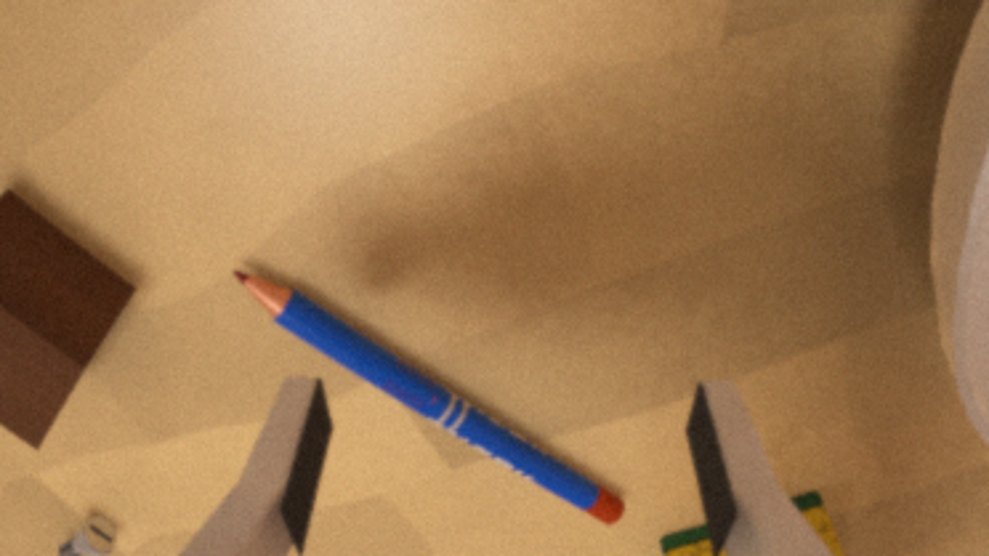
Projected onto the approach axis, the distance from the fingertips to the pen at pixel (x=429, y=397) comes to 31 mm.
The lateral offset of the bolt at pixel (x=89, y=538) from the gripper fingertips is 149 mm left.
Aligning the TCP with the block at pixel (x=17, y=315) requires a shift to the left.
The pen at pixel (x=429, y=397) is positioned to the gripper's left.
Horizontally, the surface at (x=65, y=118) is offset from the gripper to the left.
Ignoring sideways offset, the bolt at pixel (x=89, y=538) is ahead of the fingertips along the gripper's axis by 20 mm.
